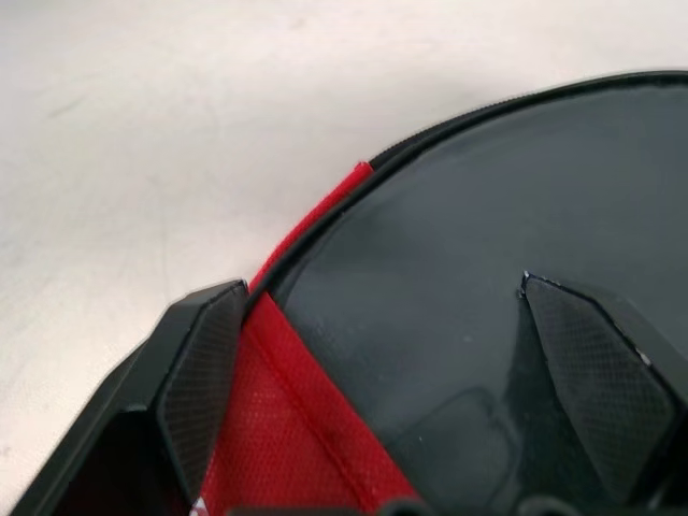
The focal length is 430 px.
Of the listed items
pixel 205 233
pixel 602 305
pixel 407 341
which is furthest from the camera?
pixel 205 233

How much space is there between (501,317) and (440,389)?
0.079 ft

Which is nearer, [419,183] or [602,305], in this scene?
[602,305]

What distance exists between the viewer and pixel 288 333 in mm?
96

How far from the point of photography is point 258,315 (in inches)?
3.89

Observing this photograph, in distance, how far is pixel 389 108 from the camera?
169 millimetres

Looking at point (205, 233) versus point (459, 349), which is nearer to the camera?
point (459, 349)

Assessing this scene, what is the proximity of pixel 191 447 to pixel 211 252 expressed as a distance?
0.076 m

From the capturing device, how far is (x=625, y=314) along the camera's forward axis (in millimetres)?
74

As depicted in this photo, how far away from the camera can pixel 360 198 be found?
0.376 ft

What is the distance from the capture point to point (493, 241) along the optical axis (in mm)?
113

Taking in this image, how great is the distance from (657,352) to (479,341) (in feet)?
0.129

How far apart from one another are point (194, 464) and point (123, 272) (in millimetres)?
83

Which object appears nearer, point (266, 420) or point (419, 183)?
point (266, 420)

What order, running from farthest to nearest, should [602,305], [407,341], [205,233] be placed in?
1. [205,233]
2. [407,341]
3. [602,305]

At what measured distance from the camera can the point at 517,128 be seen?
0.126 meters

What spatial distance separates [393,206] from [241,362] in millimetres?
56

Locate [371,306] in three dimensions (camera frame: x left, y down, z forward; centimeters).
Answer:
(-0.8, 1.1, 10.3)

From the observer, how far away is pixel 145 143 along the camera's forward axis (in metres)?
0.165

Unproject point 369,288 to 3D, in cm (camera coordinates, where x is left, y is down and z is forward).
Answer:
(-0.8, 0.7, 10.4)

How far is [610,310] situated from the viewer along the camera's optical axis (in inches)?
2.97

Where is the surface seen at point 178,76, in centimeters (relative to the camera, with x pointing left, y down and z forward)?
(7.2, -8.3, 18.8)

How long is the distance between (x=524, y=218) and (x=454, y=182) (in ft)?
0.070
